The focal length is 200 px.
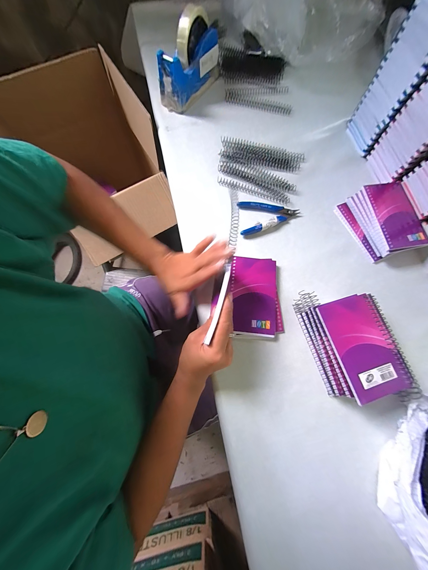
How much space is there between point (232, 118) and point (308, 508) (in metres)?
0.712

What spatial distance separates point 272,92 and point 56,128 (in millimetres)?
630

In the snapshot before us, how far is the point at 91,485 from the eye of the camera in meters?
0.185

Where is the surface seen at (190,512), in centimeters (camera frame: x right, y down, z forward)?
(-8.7, 84.9, 75.3)

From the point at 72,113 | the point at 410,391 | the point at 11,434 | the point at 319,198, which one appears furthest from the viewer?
the point at 72,113

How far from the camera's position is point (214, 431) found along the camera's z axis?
991 millimetres

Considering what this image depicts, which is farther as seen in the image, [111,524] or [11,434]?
[111,524]

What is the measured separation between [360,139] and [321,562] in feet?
2.379

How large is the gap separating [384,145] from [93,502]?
2.272 feet

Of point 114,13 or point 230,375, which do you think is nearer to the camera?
point 230,375

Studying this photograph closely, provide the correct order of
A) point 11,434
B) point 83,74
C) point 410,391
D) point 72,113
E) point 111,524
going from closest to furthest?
point 11,434
point 111,524
point 410,391
point 83,74
point 72,113

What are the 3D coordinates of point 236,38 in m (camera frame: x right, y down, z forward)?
(0.057, -0.624, 0.509)

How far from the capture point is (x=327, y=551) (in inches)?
10.23

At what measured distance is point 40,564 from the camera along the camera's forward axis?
0.139 meters

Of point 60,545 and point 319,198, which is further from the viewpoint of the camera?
point 319,198

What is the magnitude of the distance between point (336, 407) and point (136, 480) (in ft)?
0.968

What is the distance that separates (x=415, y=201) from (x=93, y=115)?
85.4 centimetres

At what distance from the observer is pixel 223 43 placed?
20.91 inches

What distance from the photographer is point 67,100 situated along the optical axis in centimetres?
55.5

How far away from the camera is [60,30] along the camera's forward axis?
638 millimetres

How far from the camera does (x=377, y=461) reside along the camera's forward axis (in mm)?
291

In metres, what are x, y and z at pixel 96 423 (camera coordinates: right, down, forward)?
(-0.118, 0.139, 0.203)

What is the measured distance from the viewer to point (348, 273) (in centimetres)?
36.8
